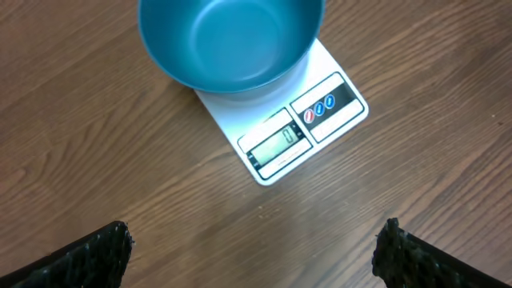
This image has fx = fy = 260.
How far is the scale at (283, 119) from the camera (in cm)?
29.5
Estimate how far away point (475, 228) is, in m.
0.279
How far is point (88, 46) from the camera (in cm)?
34.8
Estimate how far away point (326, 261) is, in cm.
28.6
